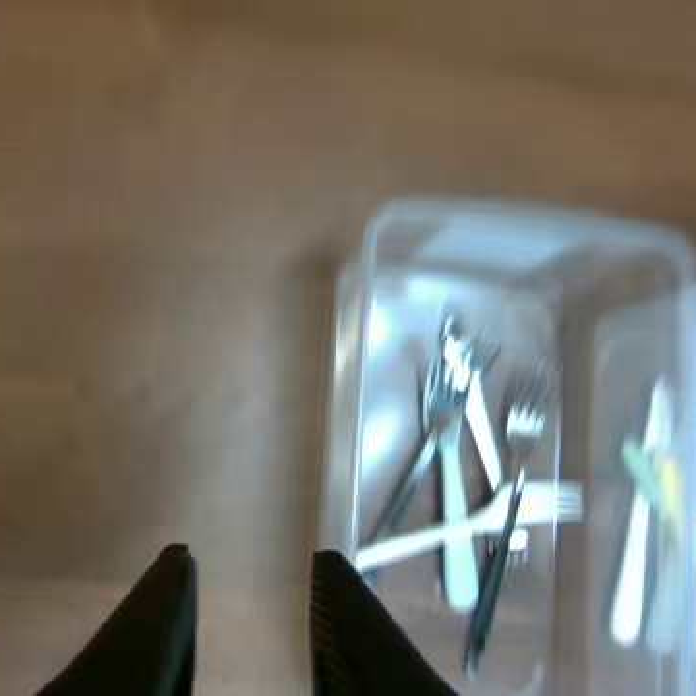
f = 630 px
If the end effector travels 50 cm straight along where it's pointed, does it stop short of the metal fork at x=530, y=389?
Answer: No.
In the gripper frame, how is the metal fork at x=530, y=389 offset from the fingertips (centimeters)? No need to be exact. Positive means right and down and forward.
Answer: (+19, +14, +30)
